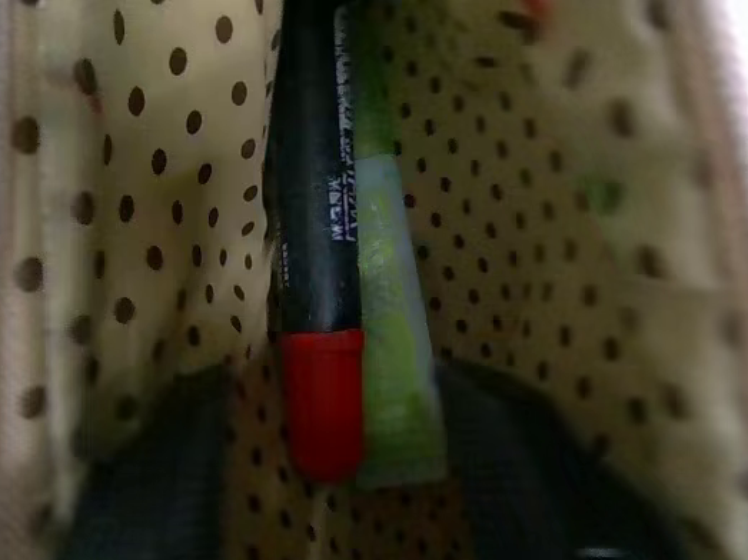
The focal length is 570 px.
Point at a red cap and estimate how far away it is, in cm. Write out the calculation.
Location: (321, 363)
Opposite edges: (321, 333), (321, 480)
Size in the image = 480 - 333 = 147 px
Real size ~ 3.1 cm
Depth = focal length * real size / size in the image = 570 * 3.1 / 147 = 12.0 cm
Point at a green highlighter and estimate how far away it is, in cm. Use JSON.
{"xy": [404, 425], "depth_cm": 12.1}
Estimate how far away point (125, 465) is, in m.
0.066
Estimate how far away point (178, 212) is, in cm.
9.4
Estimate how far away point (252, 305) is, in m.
0.119
